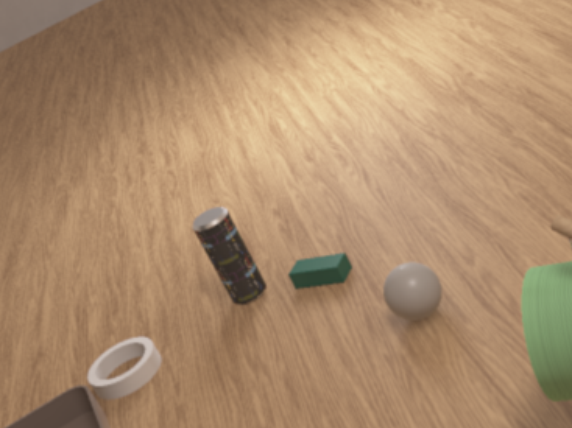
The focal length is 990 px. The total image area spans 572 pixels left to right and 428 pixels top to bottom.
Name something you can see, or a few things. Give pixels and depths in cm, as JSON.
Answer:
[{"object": "block", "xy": [320, 271], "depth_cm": 130.7}, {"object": "ball", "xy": [412, 291], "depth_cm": 112.0}]

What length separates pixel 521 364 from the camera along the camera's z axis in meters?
1.015

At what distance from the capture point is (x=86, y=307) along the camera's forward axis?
1583 millimetres

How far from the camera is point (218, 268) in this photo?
134.0cm

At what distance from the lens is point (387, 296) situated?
1.140 meters

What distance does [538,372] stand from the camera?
2.654 ft

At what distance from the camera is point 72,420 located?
1.288 m
